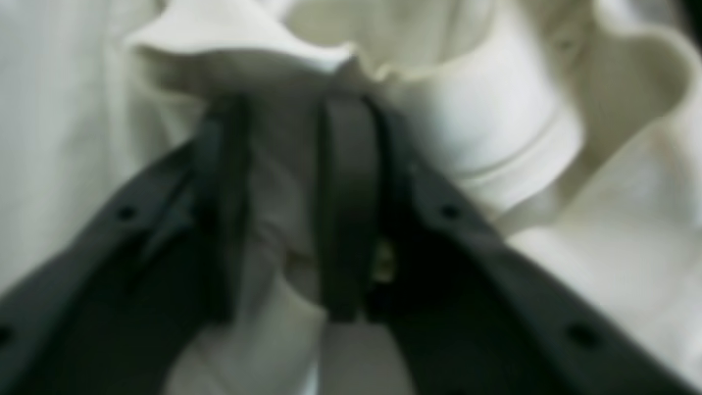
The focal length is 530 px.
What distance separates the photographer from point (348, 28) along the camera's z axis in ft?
0.38

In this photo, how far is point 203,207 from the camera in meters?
0.09

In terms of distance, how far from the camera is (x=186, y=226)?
0.08 metres

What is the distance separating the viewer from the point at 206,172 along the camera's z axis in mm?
88

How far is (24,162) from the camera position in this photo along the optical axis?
100 millimetres

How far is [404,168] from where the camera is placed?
3.74 inches

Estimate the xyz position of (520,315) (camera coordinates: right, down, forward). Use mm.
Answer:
(20, 14, 68)

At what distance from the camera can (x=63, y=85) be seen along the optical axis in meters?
0.10

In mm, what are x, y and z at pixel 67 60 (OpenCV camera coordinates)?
(-55, -26, 96)

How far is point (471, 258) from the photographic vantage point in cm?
7.7

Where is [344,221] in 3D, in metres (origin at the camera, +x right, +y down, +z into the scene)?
(-0.001, 0.004, 0.091)

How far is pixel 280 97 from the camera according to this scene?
0.11 m
